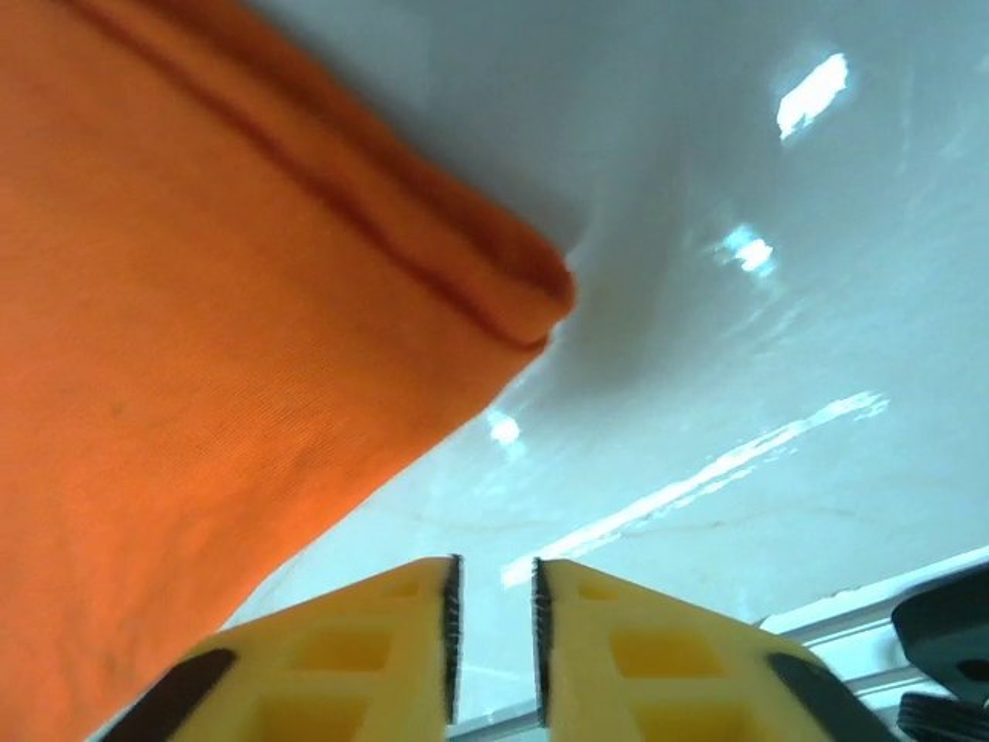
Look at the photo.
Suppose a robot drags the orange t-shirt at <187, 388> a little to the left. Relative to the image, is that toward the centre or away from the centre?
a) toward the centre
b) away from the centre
b
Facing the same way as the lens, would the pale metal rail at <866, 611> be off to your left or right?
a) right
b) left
a
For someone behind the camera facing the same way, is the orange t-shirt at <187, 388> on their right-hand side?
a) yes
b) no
b
